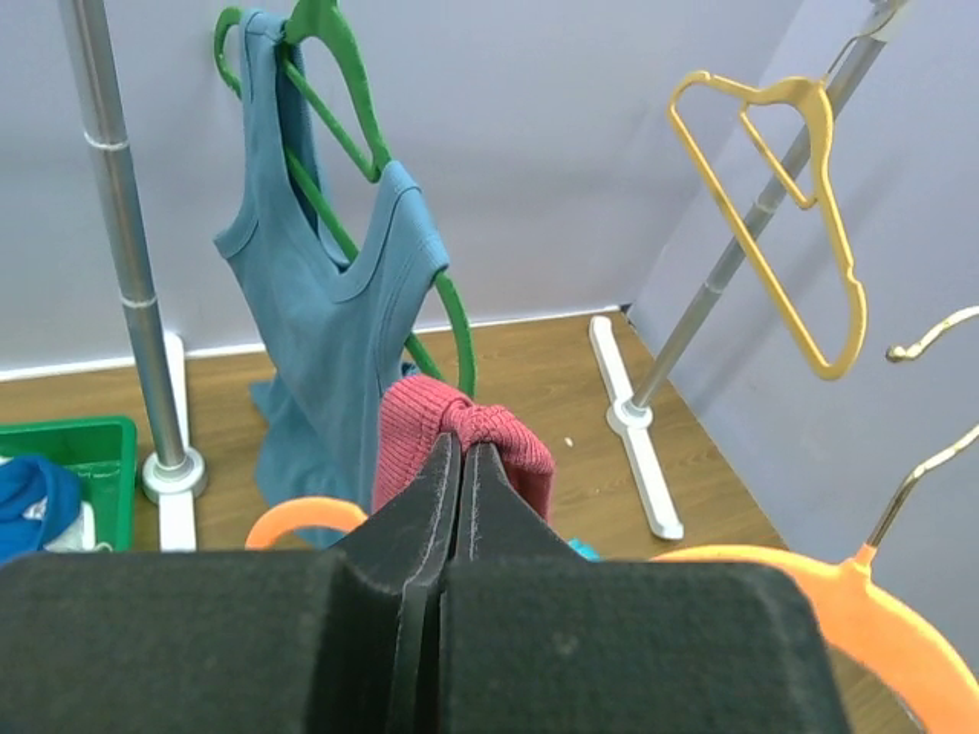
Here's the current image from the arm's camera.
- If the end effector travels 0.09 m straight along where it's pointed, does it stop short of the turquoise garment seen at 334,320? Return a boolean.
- True
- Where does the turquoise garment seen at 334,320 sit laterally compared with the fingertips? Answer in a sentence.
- The left/right gap between the gripper fingers and the turquoise garment seen at 334,320 measures 0.105 m to the left.
